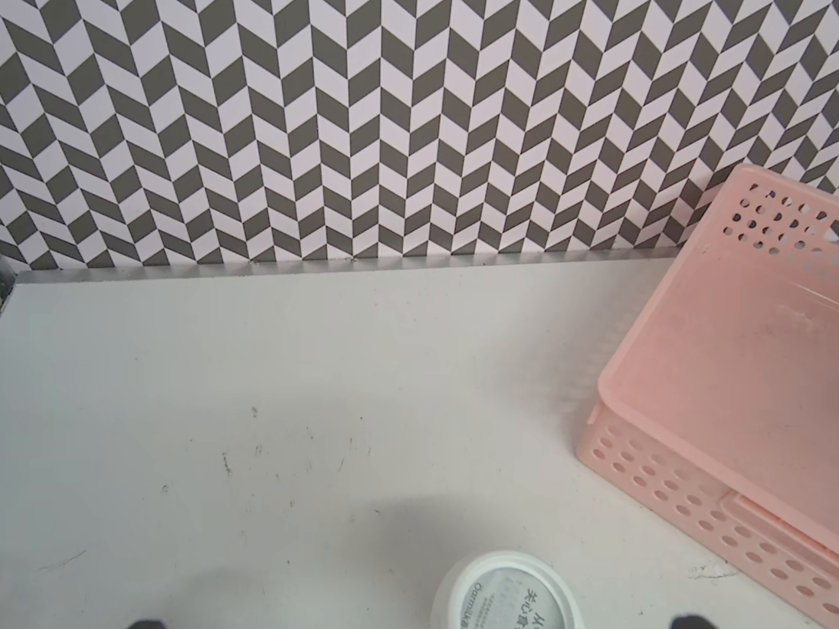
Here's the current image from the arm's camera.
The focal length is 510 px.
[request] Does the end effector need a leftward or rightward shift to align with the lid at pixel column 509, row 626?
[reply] right
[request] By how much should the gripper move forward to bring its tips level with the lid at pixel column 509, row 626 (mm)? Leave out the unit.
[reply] 97
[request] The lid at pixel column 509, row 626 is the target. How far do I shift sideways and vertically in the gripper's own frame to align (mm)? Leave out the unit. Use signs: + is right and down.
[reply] 57, 137
